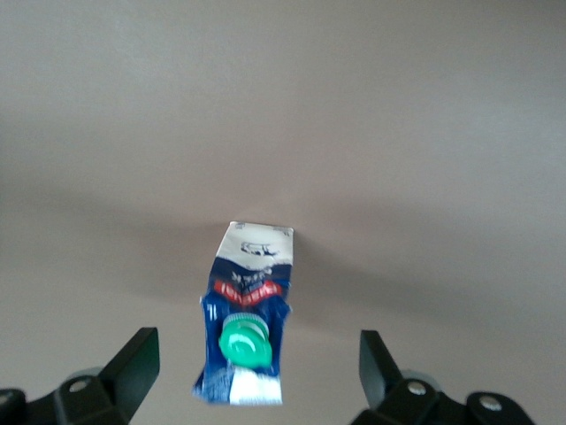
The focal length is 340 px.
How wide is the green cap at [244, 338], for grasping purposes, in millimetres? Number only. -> 32
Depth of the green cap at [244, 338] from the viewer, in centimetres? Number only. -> 21.7
